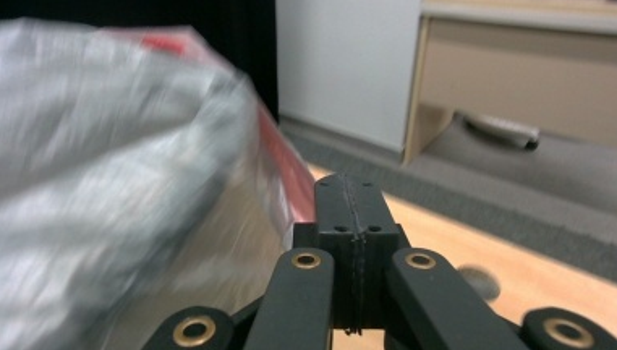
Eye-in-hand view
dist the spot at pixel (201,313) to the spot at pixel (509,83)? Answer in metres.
1.452 m
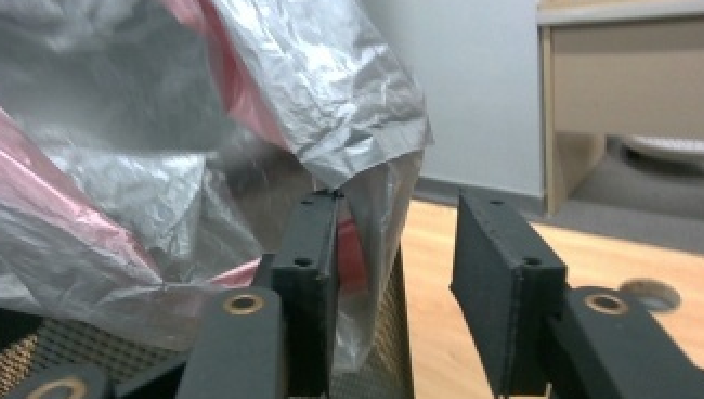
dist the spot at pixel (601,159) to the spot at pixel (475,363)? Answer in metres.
1.898 m
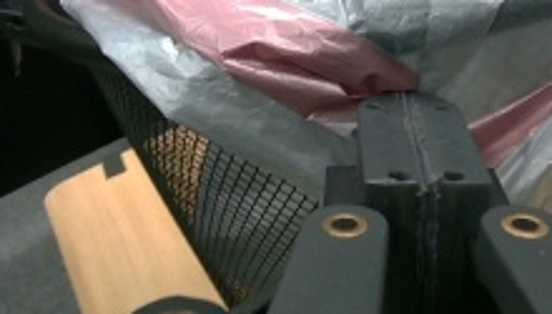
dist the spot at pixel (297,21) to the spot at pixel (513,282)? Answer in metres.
0.071 m
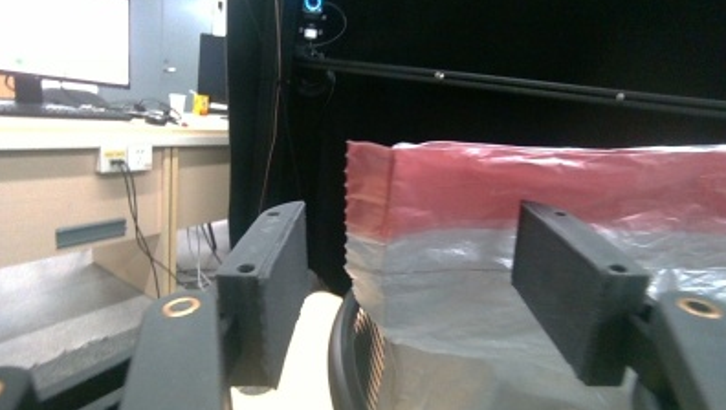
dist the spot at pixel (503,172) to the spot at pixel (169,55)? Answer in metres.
4.853 m
